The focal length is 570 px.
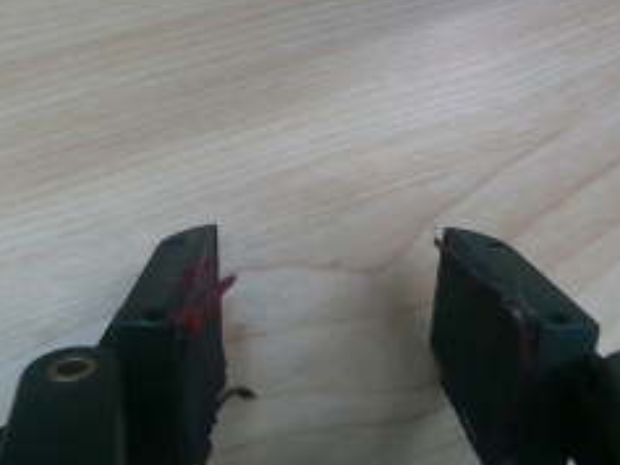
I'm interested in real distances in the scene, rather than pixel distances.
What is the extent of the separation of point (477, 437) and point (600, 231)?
0.065 meters

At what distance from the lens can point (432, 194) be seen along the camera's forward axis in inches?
5.04

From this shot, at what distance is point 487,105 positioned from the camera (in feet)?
0.465

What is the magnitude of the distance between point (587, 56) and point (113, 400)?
0.476ft

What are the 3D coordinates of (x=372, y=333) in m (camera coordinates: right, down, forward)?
(0.012, 0.020, 0.111)

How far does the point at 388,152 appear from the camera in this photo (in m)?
0.133

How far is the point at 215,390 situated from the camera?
3.76 inches

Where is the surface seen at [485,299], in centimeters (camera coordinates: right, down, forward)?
(2.4, 0.9, 8.0)

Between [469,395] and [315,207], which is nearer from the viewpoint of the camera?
[469,395]

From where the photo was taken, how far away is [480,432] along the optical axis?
3.20 inches

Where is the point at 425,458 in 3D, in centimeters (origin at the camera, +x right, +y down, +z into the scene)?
(2.0, 4.0, 10.0)

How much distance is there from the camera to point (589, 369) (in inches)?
2.77

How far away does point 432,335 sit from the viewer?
0.363 ft

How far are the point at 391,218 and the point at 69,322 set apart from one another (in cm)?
7.0

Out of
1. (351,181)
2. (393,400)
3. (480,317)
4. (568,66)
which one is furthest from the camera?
(568,66)

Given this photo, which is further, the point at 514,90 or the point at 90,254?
the point at 514,90

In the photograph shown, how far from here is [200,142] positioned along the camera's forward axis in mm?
131

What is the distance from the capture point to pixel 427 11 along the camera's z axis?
157 mm

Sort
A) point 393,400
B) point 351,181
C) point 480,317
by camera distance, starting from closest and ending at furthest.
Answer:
point 480,317
point 393,400
point 351,181

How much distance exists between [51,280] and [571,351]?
9.4 centimetres

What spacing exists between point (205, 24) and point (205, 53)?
0.42 inches

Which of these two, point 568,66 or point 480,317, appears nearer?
point 480,317

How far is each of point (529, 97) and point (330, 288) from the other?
0.072 meters
